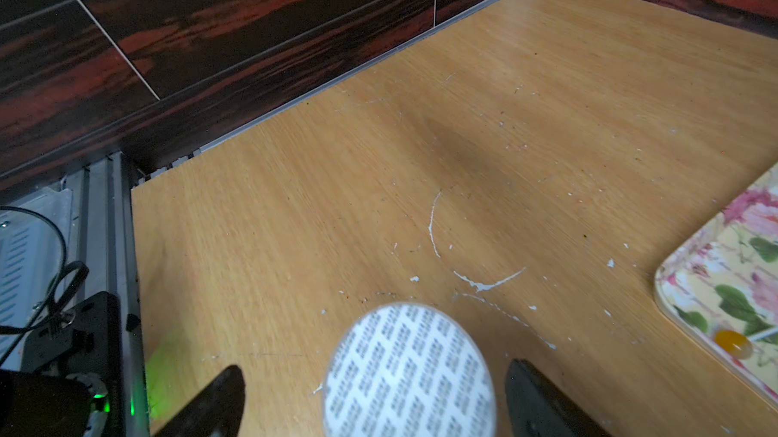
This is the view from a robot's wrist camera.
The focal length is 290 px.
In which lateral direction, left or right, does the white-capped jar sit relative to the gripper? Right
